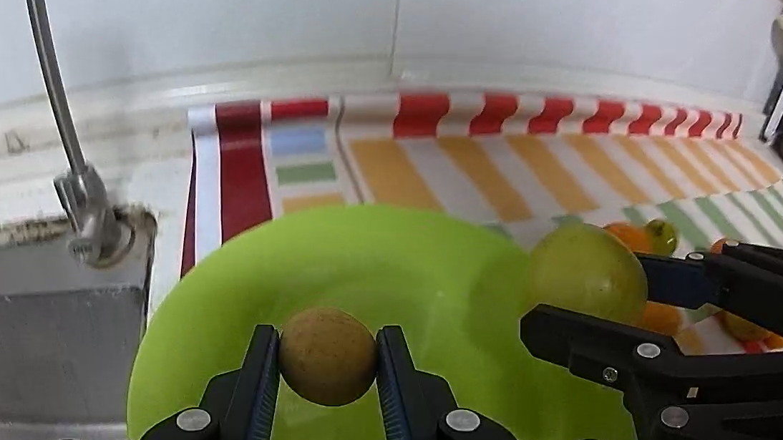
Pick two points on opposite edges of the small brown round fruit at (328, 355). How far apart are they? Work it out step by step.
Physical size ≈ 2.7 cm
Edges: (328, 307), (328, 406)
Size in the image = 406 - 307 = 99 px
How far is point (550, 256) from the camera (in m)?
0.140
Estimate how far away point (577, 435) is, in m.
0.152
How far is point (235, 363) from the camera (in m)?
0.182
